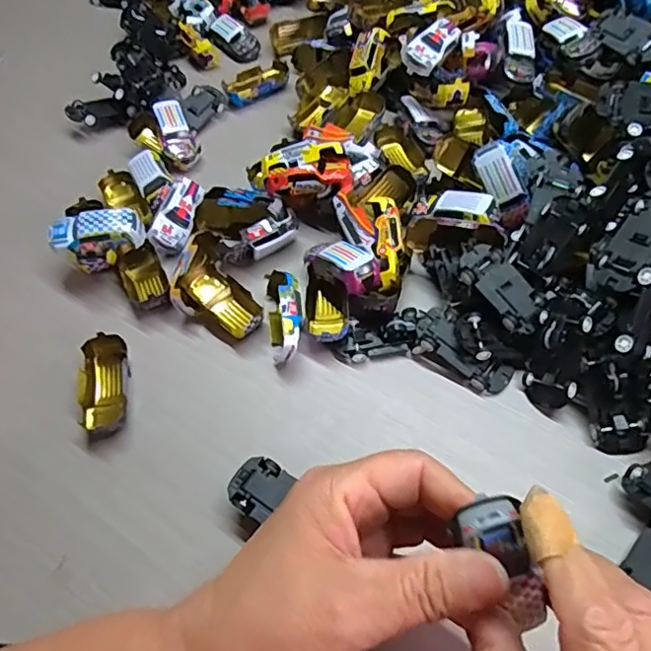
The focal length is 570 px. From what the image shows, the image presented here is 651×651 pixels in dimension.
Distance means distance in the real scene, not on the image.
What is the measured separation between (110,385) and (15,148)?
1.190 meters

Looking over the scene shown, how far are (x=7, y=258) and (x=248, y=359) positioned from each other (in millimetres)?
1329

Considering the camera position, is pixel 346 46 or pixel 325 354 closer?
pixel 325 354

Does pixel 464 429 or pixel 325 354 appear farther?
pixel 325 354

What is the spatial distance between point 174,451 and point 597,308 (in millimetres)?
264

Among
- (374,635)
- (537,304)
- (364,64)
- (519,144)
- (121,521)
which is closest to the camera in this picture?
(374,635)

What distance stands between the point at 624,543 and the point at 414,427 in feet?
0.405

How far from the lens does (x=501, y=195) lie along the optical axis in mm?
403

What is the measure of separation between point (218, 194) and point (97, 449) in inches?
8.05

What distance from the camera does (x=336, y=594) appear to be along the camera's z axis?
0.643 feet

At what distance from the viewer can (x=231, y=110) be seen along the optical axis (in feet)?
1.716

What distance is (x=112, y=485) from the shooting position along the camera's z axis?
334mm

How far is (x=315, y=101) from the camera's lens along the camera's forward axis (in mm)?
507

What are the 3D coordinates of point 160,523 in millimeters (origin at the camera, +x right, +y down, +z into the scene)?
(-92, 110, 319)

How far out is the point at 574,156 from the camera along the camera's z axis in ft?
1.411

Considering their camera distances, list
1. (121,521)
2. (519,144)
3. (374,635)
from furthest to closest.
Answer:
(519,144) > (121,521) > (374,635)

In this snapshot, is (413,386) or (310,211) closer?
(413,386)

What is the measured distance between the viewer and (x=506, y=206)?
0.408m

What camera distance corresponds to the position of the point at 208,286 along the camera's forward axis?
40.8 cm

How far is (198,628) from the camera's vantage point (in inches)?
8.05

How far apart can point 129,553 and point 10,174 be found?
1.269 metres

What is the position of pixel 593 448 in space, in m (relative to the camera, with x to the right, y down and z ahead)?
(0.154, 0.071, 0.329)

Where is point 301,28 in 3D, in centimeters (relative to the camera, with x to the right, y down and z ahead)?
(-2.4, -29.9, 57.5)
